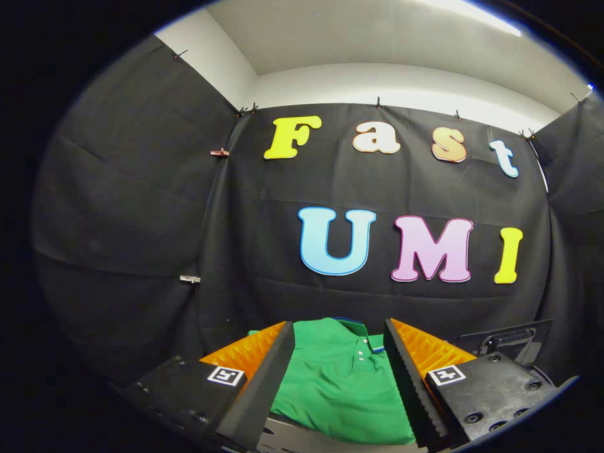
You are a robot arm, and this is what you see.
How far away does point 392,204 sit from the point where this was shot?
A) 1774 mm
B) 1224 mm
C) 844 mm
C

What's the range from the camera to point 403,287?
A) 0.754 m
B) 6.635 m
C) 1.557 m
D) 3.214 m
A

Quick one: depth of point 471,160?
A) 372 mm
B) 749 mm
B

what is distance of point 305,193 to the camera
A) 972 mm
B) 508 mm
A

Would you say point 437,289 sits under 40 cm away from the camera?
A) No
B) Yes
A

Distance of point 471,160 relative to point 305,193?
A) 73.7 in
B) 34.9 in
B

